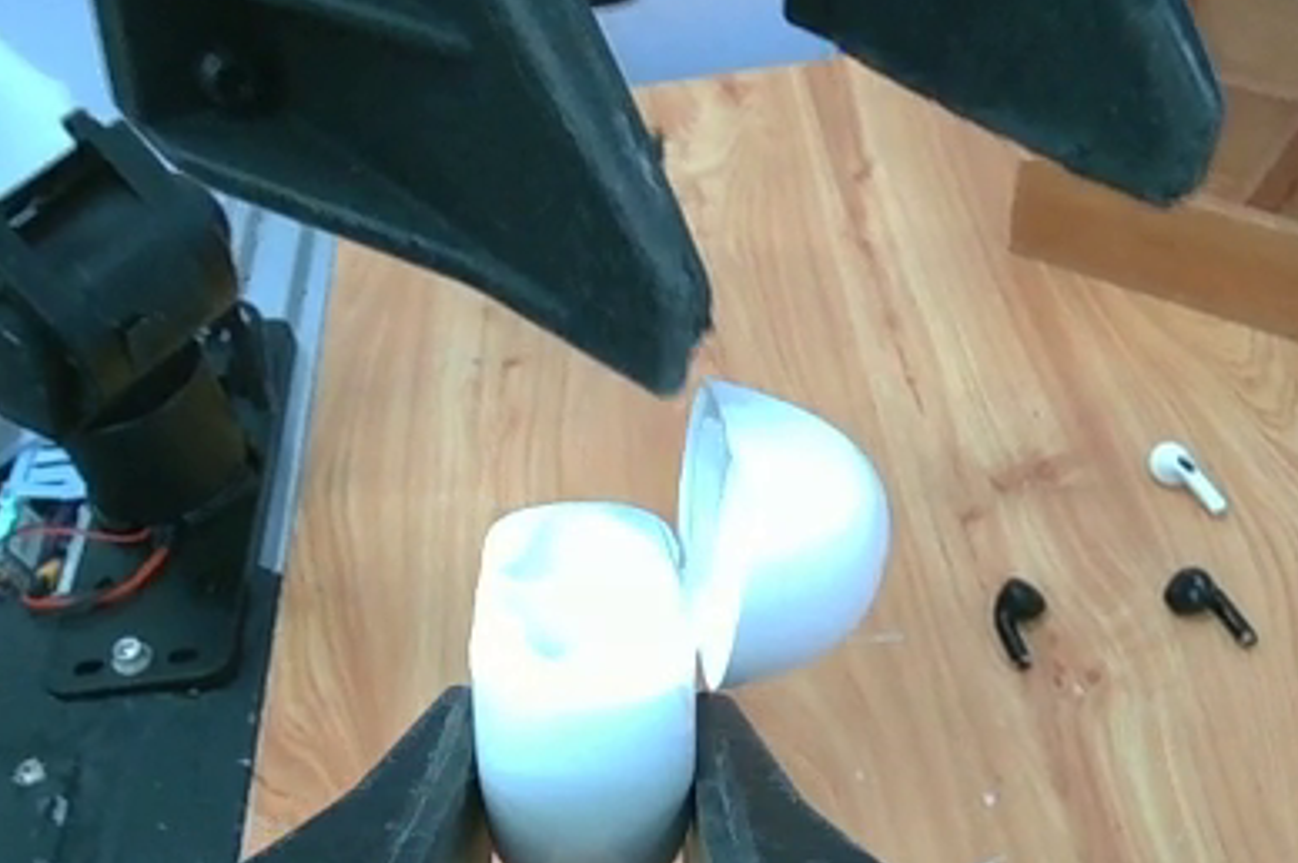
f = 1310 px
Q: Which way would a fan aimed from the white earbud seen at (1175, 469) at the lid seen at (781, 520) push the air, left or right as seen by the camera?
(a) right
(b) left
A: (b) left
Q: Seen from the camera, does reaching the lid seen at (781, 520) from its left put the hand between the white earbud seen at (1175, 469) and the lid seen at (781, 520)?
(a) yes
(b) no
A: (b) no
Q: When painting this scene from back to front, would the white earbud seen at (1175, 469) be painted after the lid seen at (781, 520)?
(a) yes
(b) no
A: (b) no
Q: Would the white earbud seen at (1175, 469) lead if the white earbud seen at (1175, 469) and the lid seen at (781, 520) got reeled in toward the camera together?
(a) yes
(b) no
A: (b) no
